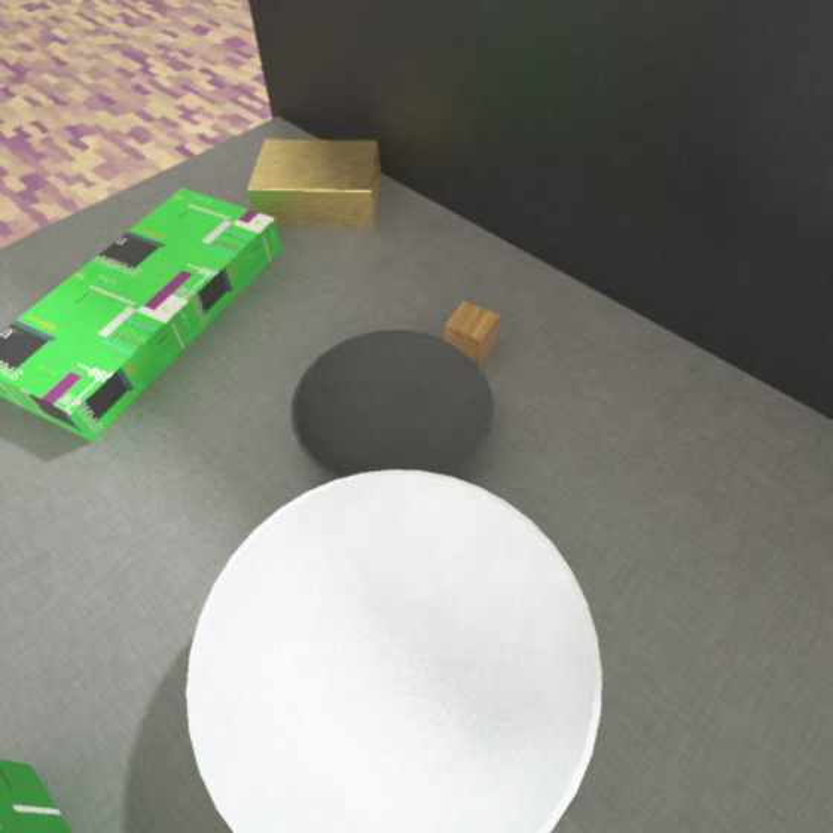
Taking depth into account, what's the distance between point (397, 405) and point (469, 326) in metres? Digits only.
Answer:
0.080
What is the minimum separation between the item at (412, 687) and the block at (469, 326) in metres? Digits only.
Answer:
0.139
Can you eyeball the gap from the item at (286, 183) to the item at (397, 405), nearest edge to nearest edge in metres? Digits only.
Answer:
0.162
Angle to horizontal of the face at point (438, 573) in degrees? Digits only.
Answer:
37
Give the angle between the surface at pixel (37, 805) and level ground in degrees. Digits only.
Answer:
90
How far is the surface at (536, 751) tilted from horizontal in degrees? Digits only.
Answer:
53
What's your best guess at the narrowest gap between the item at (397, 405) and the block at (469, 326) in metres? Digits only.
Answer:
0.009
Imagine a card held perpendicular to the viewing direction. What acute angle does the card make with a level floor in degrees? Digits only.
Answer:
36
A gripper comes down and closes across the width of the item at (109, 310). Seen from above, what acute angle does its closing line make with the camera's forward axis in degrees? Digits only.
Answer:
63
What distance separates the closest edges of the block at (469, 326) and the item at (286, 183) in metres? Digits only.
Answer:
0.156
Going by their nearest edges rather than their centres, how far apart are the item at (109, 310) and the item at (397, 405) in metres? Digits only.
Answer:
0.114
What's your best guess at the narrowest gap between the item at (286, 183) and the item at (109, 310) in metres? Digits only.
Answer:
0.021
